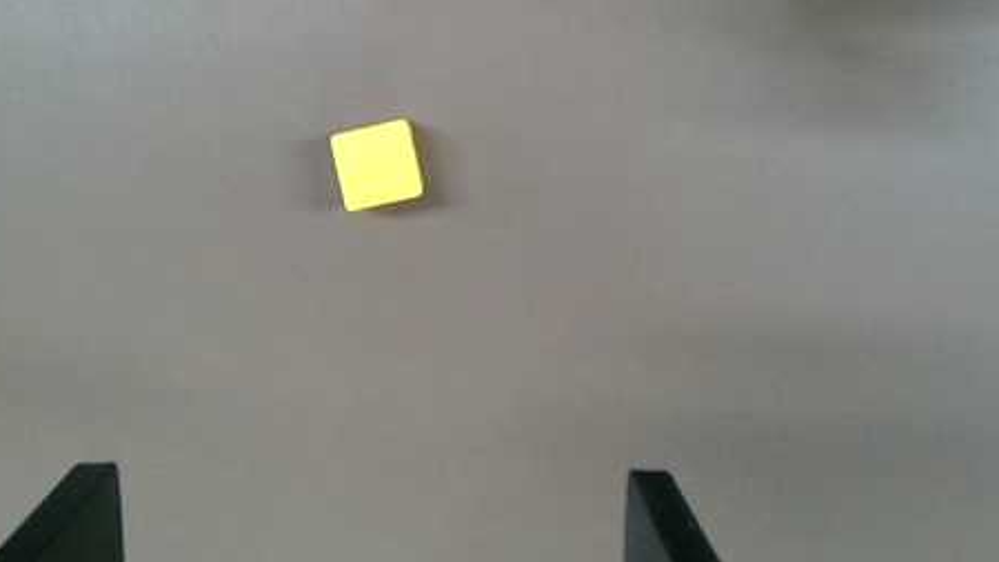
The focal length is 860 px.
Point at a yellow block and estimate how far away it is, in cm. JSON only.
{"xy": [380, 167], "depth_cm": 54.0}
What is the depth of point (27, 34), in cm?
59.0
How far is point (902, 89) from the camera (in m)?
0.57
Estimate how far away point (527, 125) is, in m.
0.58
